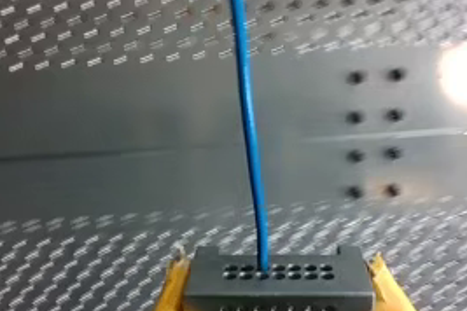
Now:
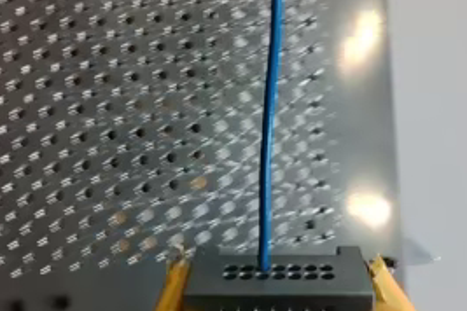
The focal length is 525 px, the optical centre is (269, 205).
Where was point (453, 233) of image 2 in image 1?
out of view
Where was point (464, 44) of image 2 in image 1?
out of view
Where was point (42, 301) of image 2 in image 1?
[372, 75]
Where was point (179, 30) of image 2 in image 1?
out of view
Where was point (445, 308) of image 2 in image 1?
out of view
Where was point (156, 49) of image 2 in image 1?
out of view
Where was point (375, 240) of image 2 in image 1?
out of view
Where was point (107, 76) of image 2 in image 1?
out of view
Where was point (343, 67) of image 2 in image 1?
out of view
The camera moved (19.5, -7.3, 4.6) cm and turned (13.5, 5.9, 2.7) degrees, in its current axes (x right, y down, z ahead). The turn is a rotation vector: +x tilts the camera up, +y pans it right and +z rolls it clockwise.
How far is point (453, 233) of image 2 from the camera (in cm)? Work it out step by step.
Same point in image 1: out of view, so can't triangulate
Estimated depth ≈ 43.6 cm
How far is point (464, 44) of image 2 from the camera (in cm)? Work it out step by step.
Same point in image 1: out of view, so can't triangulate
Estimated depth ≈ 41.9 cm
